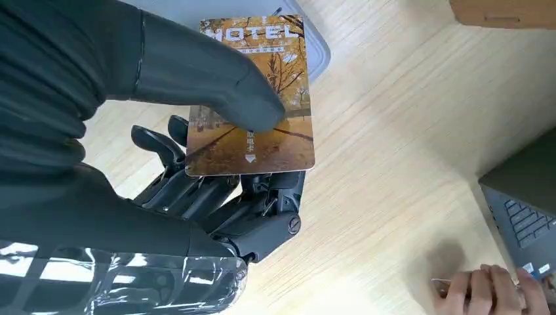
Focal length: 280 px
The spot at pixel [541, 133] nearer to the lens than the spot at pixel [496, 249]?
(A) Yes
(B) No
A

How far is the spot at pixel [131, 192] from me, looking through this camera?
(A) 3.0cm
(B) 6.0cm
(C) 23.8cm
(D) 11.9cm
C

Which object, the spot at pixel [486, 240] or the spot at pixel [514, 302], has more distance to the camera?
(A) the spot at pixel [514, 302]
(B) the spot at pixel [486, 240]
B

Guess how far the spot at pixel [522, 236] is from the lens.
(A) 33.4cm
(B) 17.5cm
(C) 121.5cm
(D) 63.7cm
A

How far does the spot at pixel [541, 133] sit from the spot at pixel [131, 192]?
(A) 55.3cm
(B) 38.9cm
B

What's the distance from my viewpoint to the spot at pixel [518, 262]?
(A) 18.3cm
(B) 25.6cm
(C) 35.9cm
C

